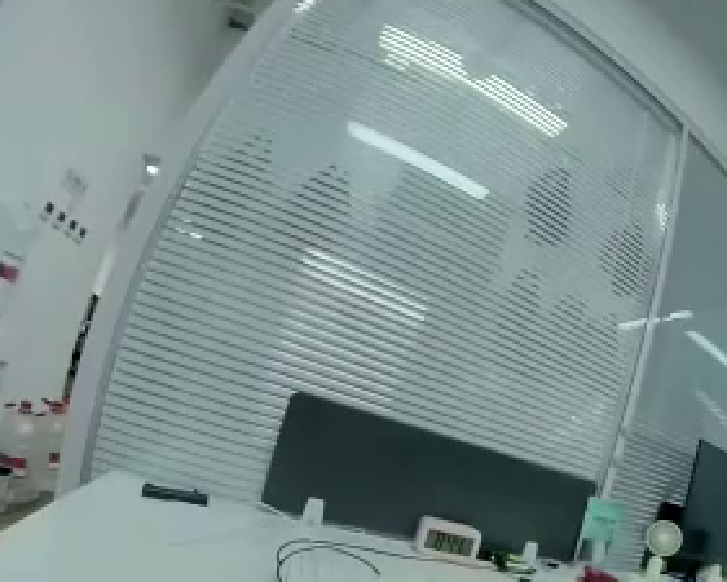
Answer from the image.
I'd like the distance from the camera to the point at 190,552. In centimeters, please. 47.2 cm
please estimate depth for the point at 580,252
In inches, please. 40.3 in
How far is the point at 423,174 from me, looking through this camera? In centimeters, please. 97.9 cm
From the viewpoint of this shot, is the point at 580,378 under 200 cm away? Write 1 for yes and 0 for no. 1
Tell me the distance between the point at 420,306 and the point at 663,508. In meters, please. 0.963 m
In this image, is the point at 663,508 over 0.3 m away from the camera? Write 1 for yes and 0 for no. 1
